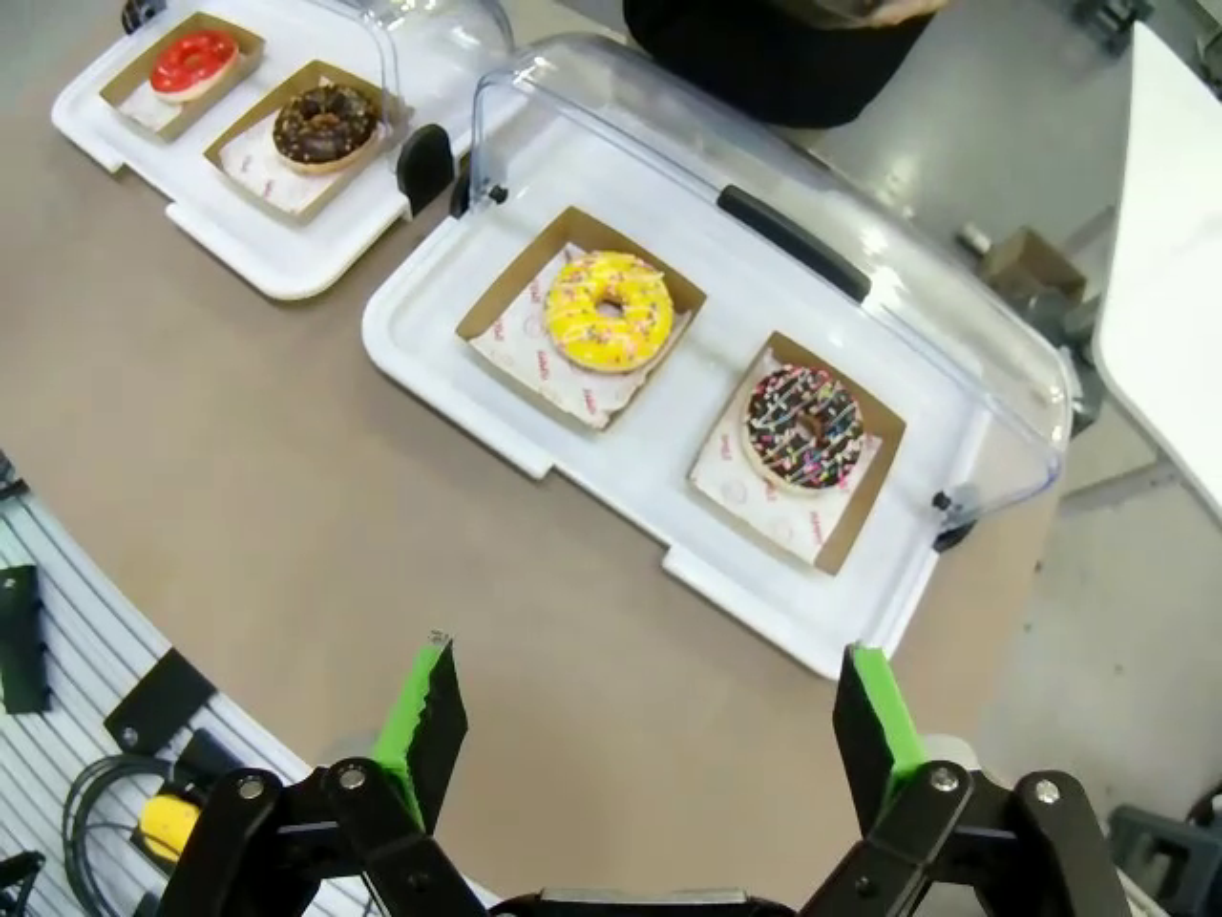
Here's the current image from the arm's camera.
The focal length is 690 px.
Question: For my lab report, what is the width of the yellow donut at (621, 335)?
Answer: 9.4 cm.

